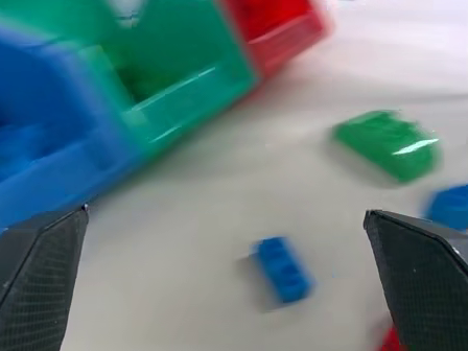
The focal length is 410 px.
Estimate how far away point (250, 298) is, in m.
0.185
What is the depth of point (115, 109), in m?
0.214
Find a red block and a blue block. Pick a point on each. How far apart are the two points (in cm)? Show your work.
Red block: pixel (276, 6), depth ~ 37.9 cm
Blue block: pixel (293, 282), depth ~ 18.7 cm
Gap in the image plane ~ 21.7 cm
Depth gap = 37.9 - 18.7 = 19.2 cm
Total distance = sqrt(gap in the image plane**2 + depth gap**2) = sqrt(21.7**2 + 19.2**2) = 29.0 cm
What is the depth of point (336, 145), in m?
0.277
